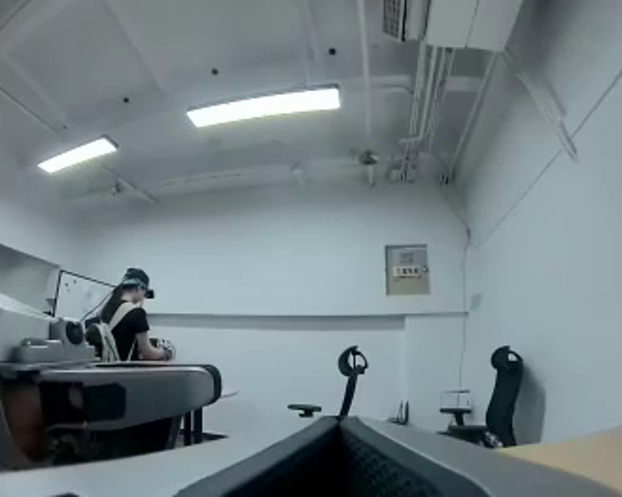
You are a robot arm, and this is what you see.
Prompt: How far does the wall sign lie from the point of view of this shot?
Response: It's 303 cm away.

